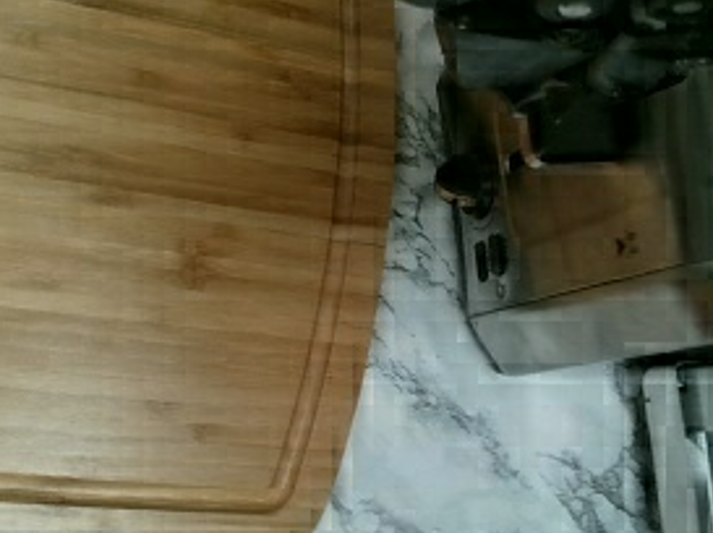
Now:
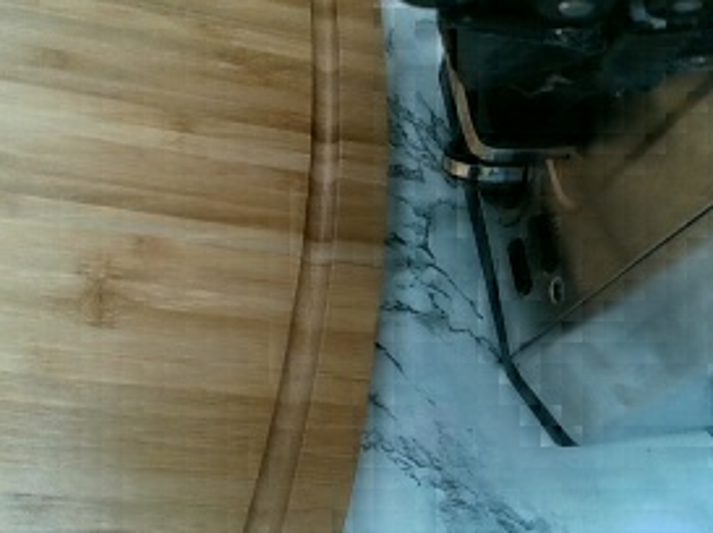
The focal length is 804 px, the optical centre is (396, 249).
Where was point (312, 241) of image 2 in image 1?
[336, 224]
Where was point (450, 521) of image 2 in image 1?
[420, 415]
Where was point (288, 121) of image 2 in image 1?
[322, 129]
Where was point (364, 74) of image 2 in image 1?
[379, 87]
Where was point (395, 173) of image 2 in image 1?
[398, 160]
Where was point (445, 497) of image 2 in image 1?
[417, 400]
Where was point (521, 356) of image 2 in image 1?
[475, 319]
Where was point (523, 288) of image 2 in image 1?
[482, 277]
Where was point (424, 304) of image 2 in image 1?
[413, 264]
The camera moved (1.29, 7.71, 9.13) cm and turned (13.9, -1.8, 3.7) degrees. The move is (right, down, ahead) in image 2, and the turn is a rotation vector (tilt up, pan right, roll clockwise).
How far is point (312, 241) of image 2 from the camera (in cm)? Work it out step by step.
Same point in image 1: (336, 224)
Lens distortion: small
Corrected for the turn = (336, 224) rotated by (-13.9, 1.8, -3.7) degrees = (365, 425)
Disparity in y = 425 - 241 = 184 px
Pixels from centre = 425 - 249 = 176 px
Depth = (focal length × move down - pixels from centre × move ahead) / disparity = (804 × 7.71 - 176 × 9.13) / 184 = (6198.84 - 1606.88) / 184 = 4591.96 / 184 = 25.0 cm
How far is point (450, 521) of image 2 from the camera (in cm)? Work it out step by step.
Same point in image 1: (420, 415)
Lens distortion: small
Corrected for the turn = (420, 415) rotated by (-13.9, 1.8, -3.7) degrees = (467, 631)
Disparity in y = 631 - 521 = 110 px
Pixels from centre = 631 - 249 = 382 px
Depth = (focal length × move down - pixels from centre × move ahead) / disparity = (804 × 7.71 - 382 × 9.13) / 110 = (6198.84 - 3487.66) / 110 = 2711.18 / 110 = 24.6 cm
